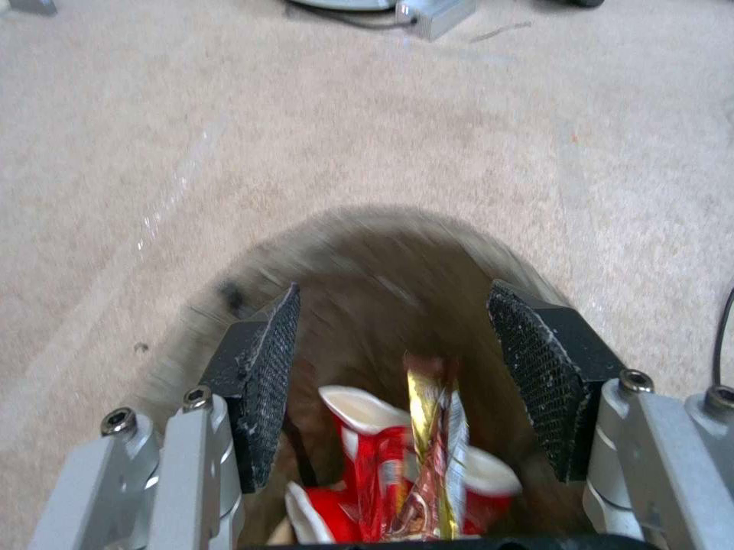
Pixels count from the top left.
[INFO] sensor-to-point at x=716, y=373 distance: 46.4 centimetres.
